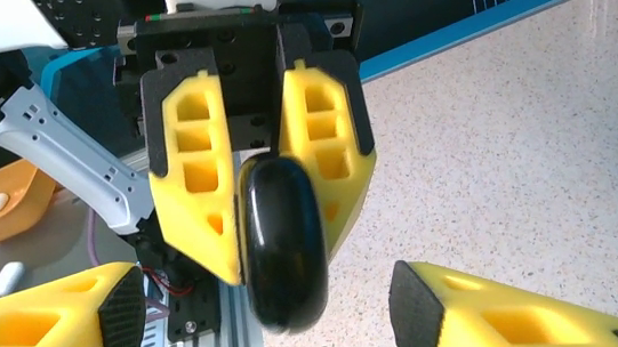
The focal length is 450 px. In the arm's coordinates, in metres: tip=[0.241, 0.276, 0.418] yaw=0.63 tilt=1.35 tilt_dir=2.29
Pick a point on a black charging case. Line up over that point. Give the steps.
Black charging case: at (282, 240)
Where the gripper would land: (300, 328)
Offset right in the picture ≈ 0.001 m
Offset up in the picture ≈ 0.015 m
Picture right, in the arm's axes = (cos(yaw), sin(yaw)) = (cos(0.63), sin(0.63)) = (0.808, 0.589)
Picture up, in the arm's axes = (-sin(yaw), cos(yaw)) = (-0.589, 0.808)
Move = offset right * picture right + offset up * picture up = 0.001 * (0.808, 0.589) + 0.015 * (-0.589, 0.808) = (-0.008, 0.013) m
Target = tip + move = (0.241, 0.276) + (-0.008, 0.013) = (0.233, 0.289) m
Length of the move = sqrt((-0.008)^2 + 0.013^2) = 0.015 m
Lined up before the move (within 0.02 m)? 0.015 < 0.02, so yes
